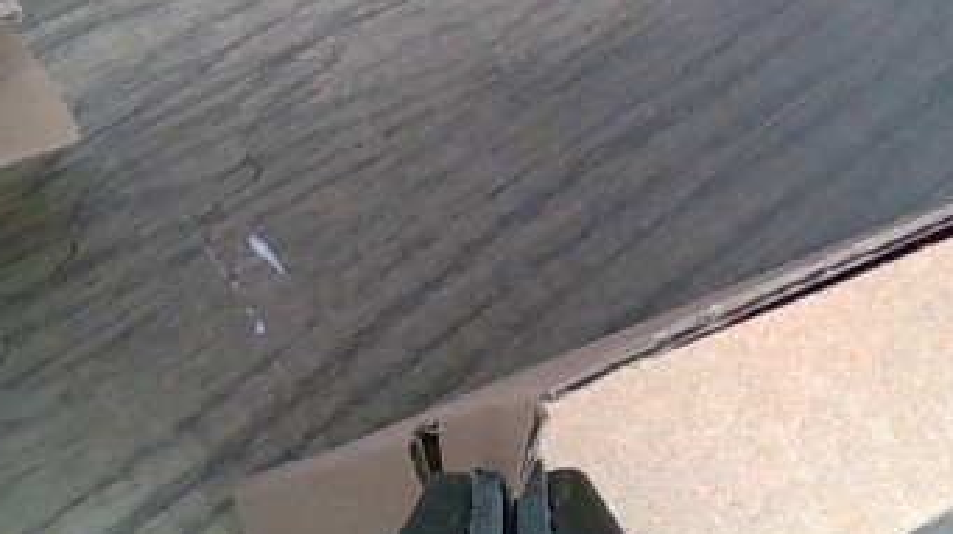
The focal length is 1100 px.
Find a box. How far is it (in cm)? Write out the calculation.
Pixel: (786, 426)
Opposite edges: (803, 268), (907, 533)
Apparent size = sqrt((907 - 803)**2 + (533 - 268)**2) = 285 px
True size ~ 3.1 cm
Distance = focal length * true size / apparent size = 1100 * 3.1 / 285 = 12.0 cm
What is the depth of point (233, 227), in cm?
25.7
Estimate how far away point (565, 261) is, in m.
0.278
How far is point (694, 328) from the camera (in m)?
0.121
